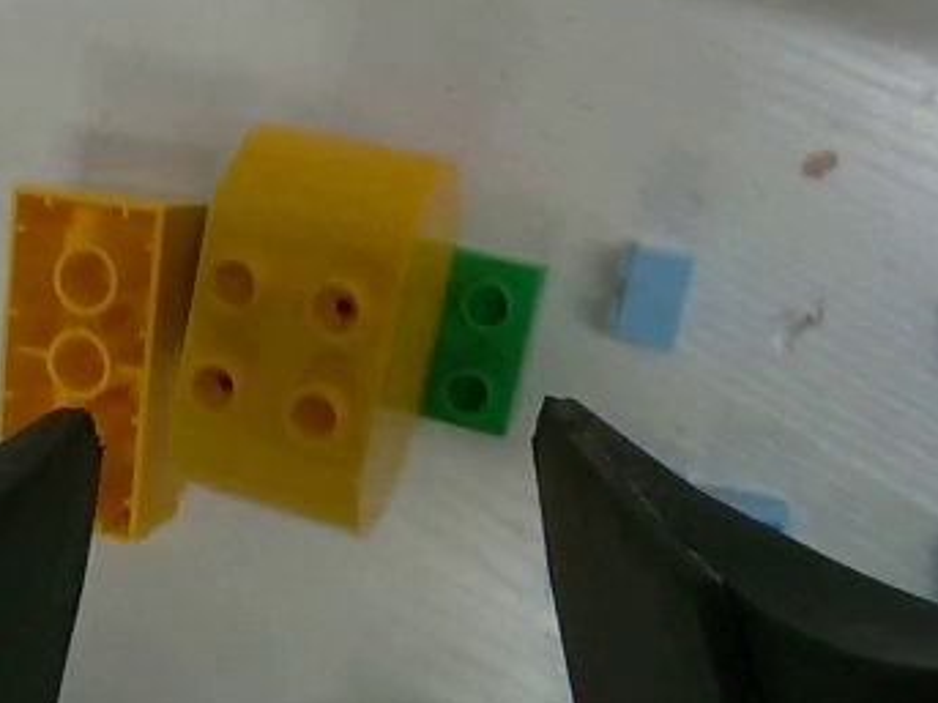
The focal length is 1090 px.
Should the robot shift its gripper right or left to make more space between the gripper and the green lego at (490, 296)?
Left.
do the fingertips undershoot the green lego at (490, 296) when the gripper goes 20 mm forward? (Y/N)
Y.
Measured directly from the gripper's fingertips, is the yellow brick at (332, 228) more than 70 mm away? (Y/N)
N.
